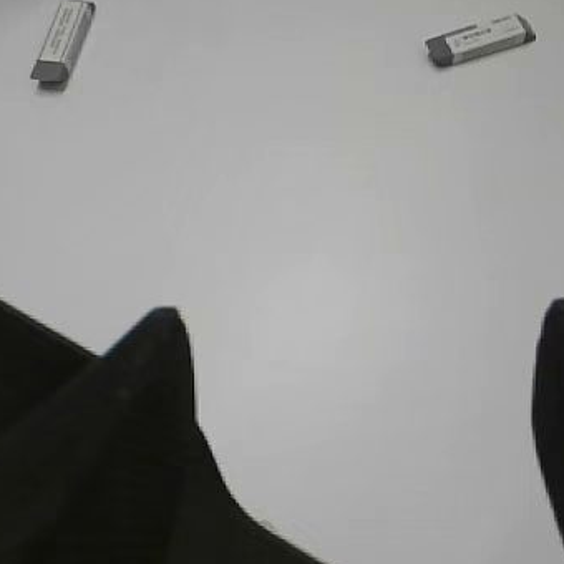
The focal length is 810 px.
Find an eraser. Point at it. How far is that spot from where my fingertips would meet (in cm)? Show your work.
Where the fingertips would meet: pixel (370, 367), depth ≈ 12.1 cm
Eraser: pixel (476, 40), depth ≈ 44.7 cm
Ahead = object depth - fingertip depth = 44.7 - 12.1 = 32.6 cm
Right of the fingertips ≈ 5.5 cm
Down from the fingertips ≈ -11.1 cm
Total distance = sqrt(ahead^2 + right^2 + down^2) = sqrt(32.6^2 + 5.5^2 + (-11.1)^2) = 34.9 cm
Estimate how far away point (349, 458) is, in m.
0.33
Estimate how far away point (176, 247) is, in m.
0.39
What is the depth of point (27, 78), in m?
0.44
